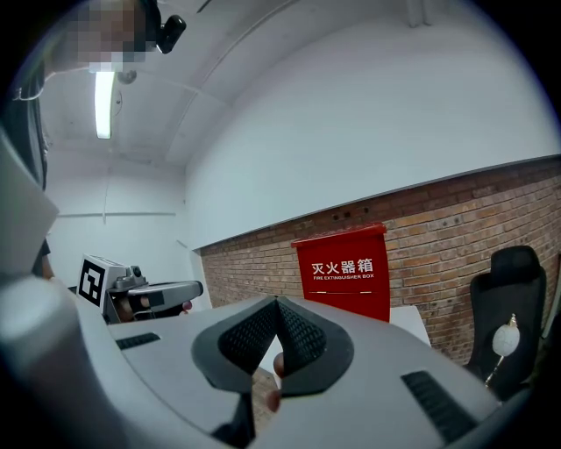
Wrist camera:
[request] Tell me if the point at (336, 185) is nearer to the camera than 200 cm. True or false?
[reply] True.
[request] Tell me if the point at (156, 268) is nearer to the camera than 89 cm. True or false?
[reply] False.
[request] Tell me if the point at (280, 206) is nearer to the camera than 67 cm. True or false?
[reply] False.
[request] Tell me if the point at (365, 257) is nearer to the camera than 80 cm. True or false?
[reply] True.
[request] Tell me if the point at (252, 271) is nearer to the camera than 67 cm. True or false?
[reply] False.
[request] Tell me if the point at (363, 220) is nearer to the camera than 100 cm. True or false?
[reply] True.
